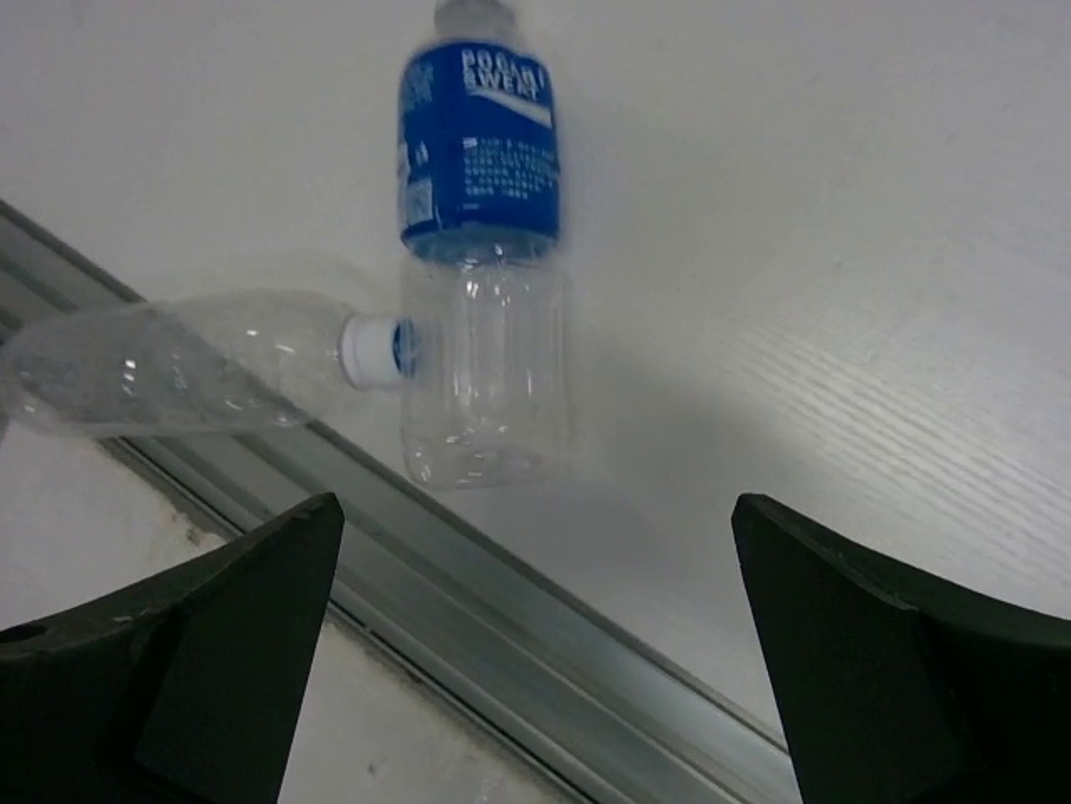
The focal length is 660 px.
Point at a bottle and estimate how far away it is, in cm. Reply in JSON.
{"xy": [486, 411], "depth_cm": 28.2}
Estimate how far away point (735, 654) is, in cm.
26.3
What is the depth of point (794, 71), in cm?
25.8
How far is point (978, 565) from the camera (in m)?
0.238
